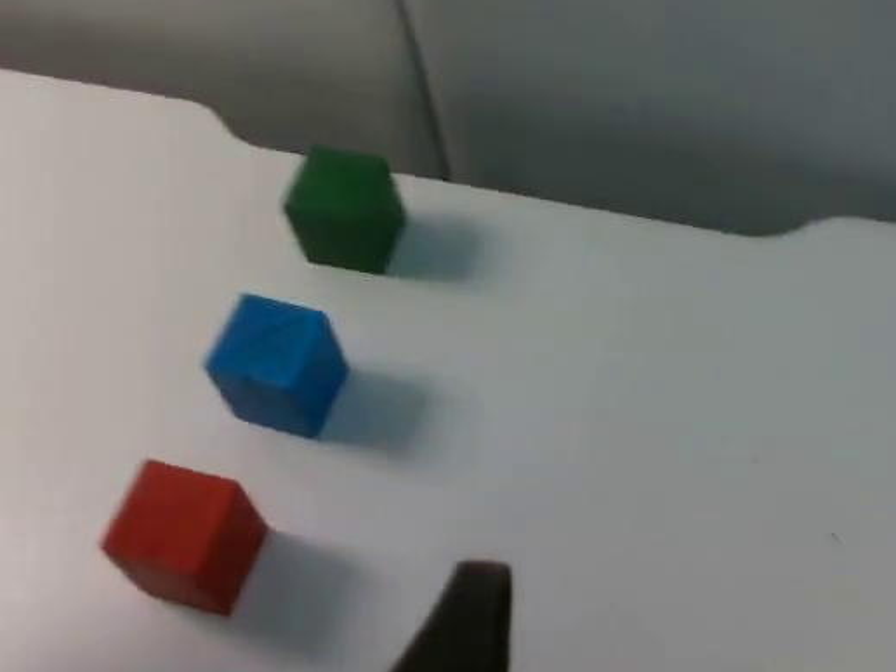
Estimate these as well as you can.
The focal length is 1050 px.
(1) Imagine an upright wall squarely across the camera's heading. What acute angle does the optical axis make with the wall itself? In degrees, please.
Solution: 37 deg
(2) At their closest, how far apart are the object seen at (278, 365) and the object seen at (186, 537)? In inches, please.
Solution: 2.0 inches
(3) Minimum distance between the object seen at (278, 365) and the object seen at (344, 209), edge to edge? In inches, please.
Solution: 2.4 inches
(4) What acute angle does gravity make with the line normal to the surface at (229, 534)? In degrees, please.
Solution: 88 deg
